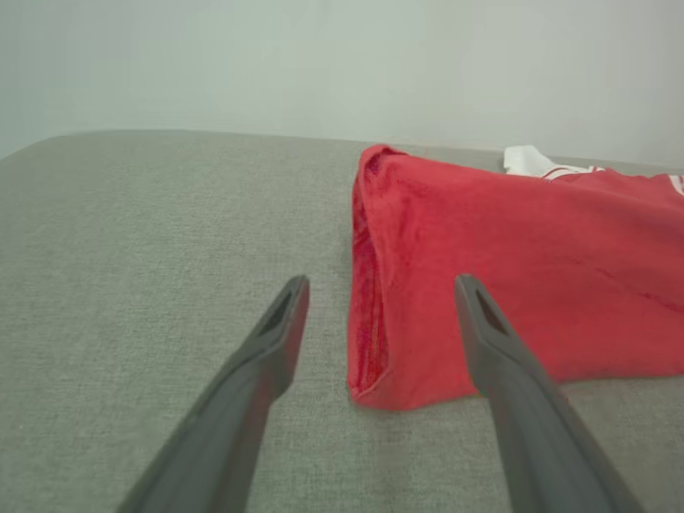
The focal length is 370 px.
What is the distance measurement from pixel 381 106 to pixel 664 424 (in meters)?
0.548

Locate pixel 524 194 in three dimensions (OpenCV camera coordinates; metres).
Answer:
(0.099, -0.034, 0.190)

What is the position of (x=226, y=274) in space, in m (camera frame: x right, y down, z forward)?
(-0.068, 0.011, 0.224)

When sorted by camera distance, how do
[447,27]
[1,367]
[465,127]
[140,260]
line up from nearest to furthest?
1. [1,367]
2. [140,260]
3. [447,27]
4. [465,127]

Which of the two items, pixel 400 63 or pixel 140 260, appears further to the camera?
pixel 400 63

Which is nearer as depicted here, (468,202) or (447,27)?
(468,202)

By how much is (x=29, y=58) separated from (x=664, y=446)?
821mm

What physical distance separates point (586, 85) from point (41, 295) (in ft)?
2.394

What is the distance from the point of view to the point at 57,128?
61.1cm

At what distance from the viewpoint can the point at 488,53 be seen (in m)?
0.540

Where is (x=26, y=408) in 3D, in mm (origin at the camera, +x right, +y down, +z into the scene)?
(-137, 66, 160)

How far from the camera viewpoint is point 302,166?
13.73 inches

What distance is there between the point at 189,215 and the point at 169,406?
0.152 m

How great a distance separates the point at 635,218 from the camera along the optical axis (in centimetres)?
19.3

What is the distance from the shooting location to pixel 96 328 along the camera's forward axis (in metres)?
0.194

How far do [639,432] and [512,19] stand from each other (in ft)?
1.881

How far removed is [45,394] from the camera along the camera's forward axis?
165 millimetres

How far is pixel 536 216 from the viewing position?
187 millimetres

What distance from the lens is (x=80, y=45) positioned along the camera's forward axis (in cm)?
54.7

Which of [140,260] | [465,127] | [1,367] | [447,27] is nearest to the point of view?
[1,367]

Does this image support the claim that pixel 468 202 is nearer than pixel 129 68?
Yes

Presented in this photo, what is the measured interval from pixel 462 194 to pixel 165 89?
0.556 m

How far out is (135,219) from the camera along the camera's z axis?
27.1 centimetres
